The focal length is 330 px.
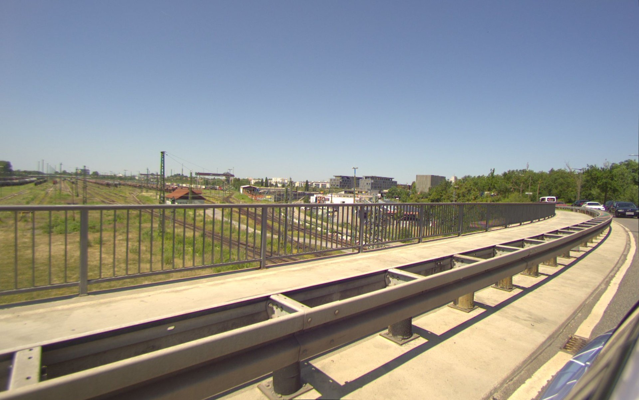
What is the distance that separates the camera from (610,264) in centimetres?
708

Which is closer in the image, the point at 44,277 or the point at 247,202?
the point at 247,202

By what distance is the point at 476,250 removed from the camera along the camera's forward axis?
7676 mm

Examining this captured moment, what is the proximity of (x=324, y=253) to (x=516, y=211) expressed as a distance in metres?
36.7

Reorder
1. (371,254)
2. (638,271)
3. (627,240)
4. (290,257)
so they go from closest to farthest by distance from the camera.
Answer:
(638,271) < (627,240) < (371,254) < (290,257)

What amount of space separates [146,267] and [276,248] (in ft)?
63.9

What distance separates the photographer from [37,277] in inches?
1247

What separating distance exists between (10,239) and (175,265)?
32223 millimetres

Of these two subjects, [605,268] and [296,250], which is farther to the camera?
[296,250]

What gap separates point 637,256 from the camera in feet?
27.7

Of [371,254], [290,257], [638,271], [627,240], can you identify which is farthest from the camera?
[290,257]

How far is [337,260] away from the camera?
4512cm

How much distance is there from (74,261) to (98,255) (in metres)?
2.82

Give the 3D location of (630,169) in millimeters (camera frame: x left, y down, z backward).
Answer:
(-62401, -5081, -65307)

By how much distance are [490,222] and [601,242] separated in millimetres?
3024

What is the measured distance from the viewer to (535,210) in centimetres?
1666

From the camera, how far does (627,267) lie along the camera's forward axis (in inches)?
268

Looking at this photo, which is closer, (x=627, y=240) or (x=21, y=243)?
(x=627, y=240)

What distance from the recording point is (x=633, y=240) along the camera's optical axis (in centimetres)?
1165

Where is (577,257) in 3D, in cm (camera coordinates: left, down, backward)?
(-590, 132, -745)

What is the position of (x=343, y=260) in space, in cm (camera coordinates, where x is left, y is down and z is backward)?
(-382, 846, -4501)

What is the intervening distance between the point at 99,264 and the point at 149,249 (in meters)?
8.89

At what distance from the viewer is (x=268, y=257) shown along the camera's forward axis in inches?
1813
